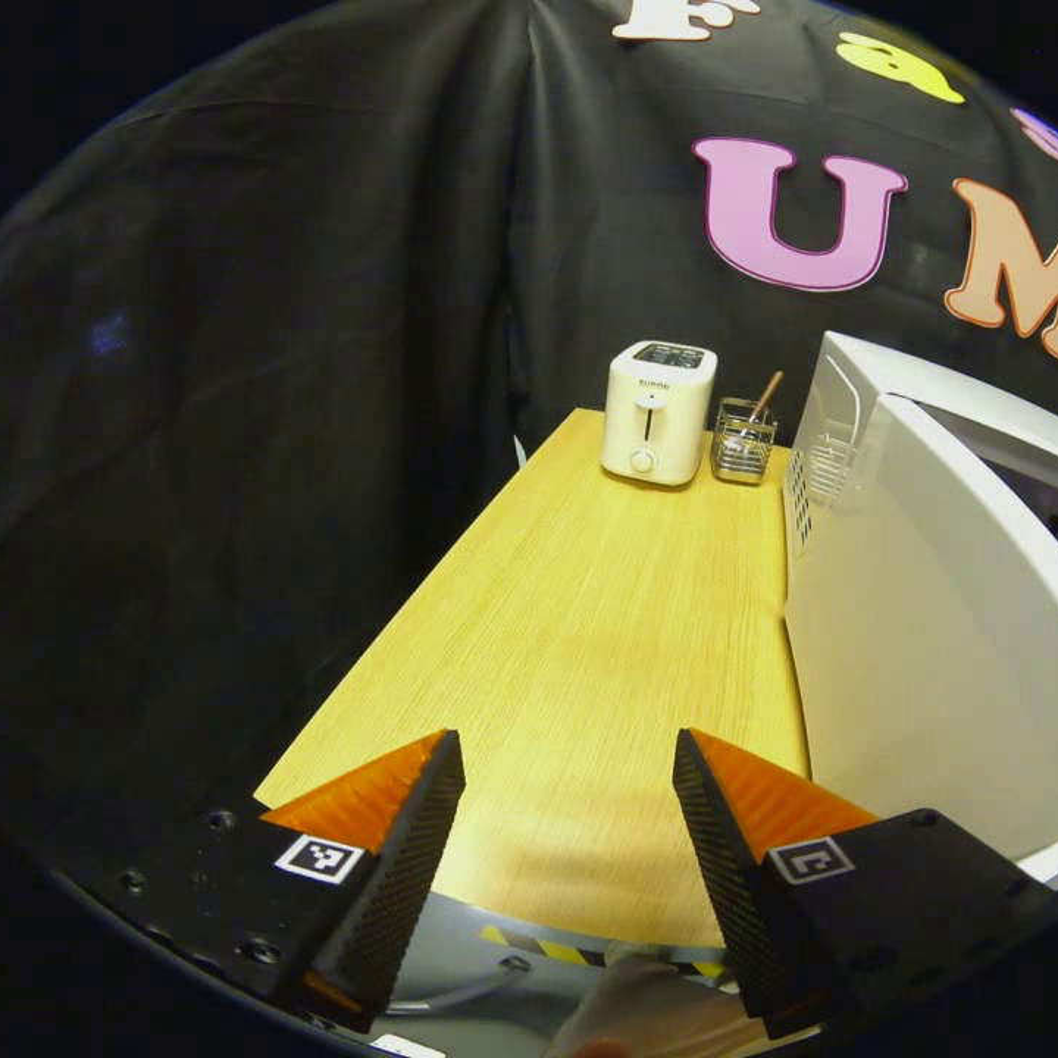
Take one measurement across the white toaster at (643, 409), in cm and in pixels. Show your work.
True size ≈ 11.8 cm
Edges: (606, 403), (706, 420)
Size in the image = sqrt((706 - 606)^2 + (420 - 403)^2) = 101 px
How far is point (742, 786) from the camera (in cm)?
10.1
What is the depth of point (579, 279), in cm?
64.0
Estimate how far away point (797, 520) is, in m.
0.455
